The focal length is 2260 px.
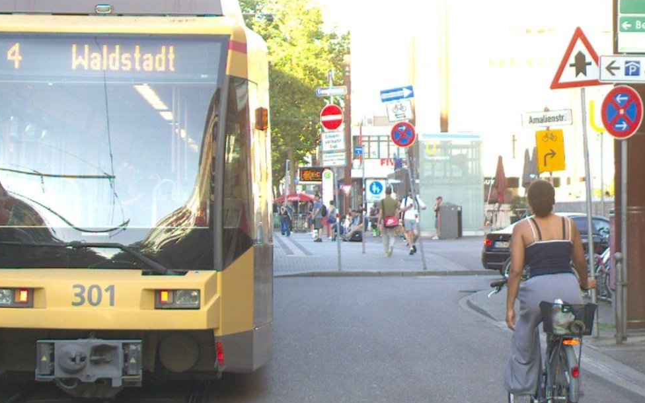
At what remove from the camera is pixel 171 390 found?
18.4 meters

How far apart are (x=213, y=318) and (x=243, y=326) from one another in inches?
16.8

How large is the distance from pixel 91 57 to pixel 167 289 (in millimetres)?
1916

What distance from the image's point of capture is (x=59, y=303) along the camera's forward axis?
1595cm

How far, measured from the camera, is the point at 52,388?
51.4 feet

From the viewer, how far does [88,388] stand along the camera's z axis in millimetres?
16697

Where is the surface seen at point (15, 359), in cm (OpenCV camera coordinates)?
(-231, 118, 1703)

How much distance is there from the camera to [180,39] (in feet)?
54.5

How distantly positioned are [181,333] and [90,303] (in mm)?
672

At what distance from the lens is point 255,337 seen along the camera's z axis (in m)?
16.7

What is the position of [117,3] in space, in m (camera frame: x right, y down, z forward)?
(-1.55, -1.49, 17.16)

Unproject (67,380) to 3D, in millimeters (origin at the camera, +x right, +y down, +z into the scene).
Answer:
(-1774, 1242, 15755)

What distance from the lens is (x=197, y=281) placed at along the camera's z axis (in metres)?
16.1

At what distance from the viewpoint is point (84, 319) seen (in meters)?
15.9

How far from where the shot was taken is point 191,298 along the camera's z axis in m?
16.0

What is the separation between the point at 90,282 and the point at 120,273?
0.82 ft
